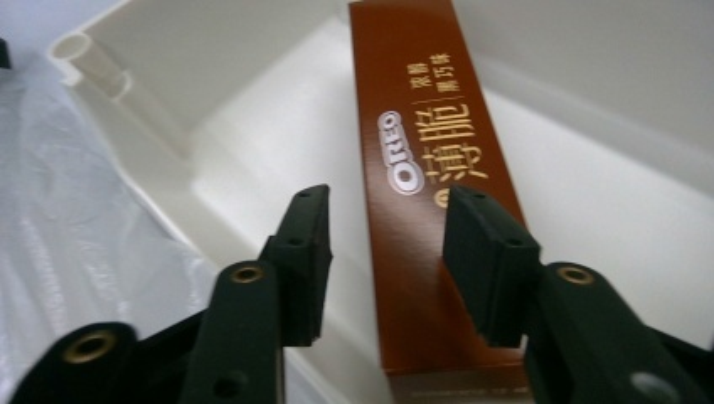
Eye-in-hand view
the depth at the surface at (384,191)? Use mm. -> Approx. 136 mm.
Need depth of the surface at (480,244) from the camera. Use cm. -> Approx. 7.8 cm.
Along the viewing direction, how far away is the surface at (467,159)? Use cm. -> Approx. 13.7 cm.
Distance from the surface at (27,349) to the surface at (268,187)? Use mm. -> Approx. 136 mm.
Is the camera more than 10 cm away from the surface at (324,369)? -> Yes.
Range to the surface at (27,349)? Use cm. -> Approx. 17.4 cm.
